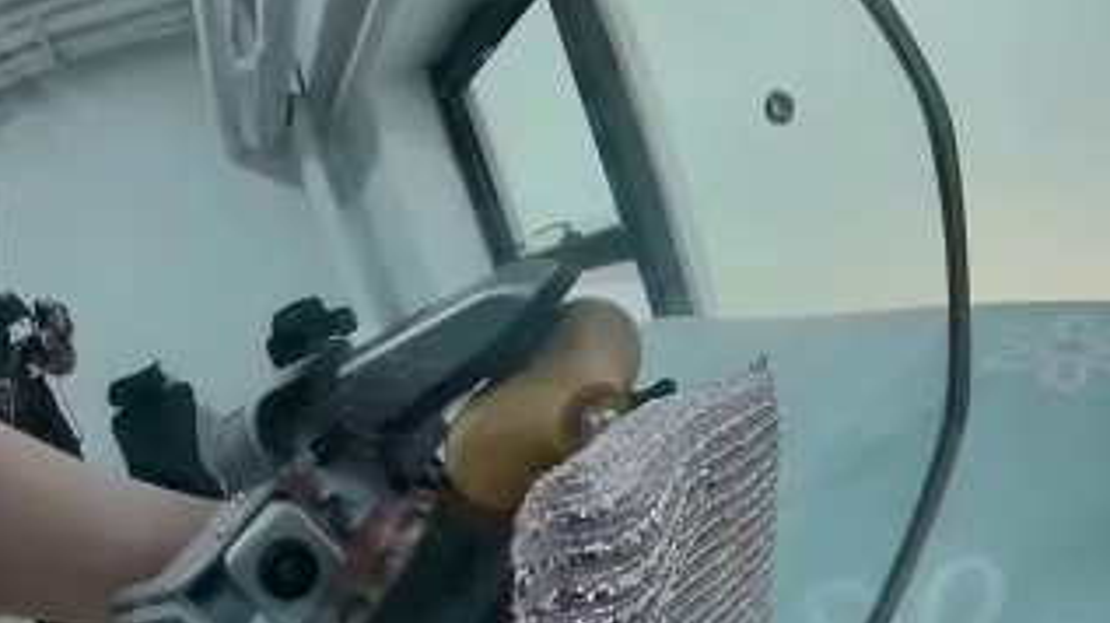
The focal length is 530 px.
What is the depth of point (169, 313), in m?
2.361
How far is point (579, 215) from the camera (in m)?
1.704
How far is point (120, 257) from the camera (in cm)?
220.2
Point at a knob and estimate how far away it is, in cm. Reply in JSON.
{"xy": [537, 404], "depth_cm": 13.7}
